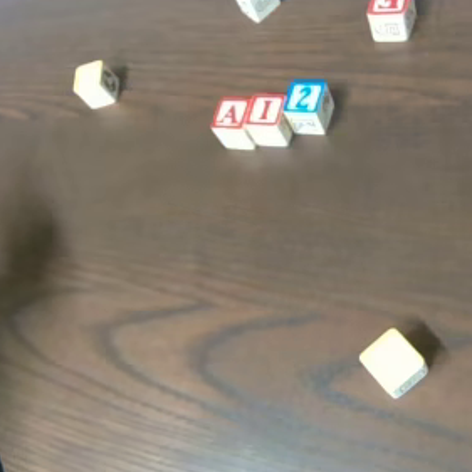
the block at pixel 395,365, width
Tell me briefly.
The estimated width of the block at pixel 395,365 is 1.4 in.
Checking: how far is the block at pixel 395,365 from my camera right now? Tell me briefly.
The estimated depth of the block at pixel 395,365 from the camera is 13.2 in.
